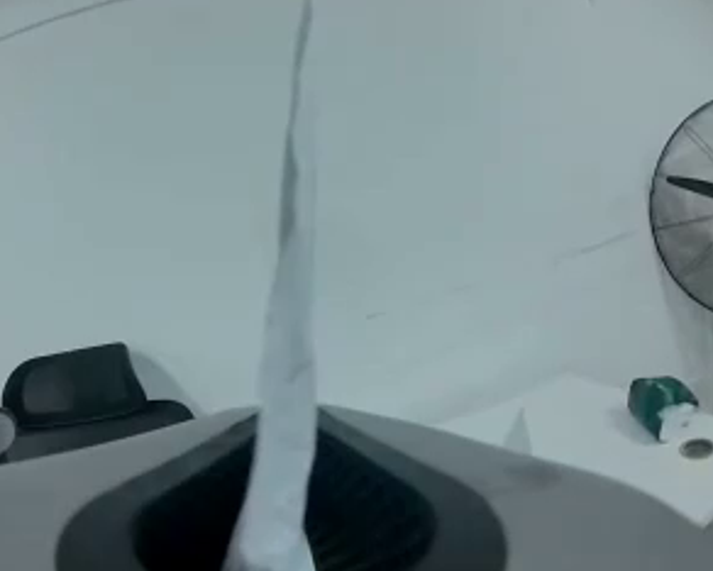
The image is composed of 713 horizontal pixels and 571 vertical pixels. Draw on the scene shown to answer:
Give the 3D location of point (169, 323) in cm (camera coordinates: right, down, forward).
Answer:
(-46.3, 10.5, 85.0)

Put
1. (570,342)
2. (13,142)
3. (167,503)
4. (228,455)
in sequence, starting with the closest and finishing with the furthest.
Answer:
1. (167,503)
2. (228,455)
3. (13,142)
4. (570,342)

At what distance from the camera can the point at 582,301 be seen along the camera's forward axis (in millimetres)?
1125

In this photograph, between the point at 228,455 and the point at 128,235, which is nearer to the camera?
the point at 228,455

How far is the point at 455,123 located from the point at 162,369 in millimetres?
1066

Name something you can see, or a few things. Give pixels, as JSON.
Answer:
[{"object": "sheet", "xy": [291, 250]}]

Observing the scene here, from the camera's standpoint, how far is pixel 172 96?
83.1 centimetres

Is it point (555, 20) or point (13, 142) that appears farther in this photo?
point (555, 20)

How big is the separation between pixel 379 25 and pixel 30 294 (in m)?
1.288

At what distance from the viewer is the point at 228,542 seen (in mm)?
87

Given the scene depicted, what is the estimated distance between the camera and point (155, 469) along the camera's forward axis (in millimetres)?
70

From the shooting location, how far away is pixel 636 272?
1.190m

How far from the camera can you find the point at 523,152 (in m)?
1.080

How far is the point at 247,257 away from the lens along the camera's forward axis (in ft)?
2.936

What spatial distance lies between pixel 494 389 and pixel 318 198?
0.728 m

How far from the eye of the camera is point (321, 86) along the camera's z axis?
3.057ft

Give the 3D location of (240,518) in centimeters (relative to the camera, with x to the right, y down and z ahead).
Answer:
(-3.0, 6.5, 9.1)

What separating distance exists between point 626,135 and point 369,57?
1022 millimetres
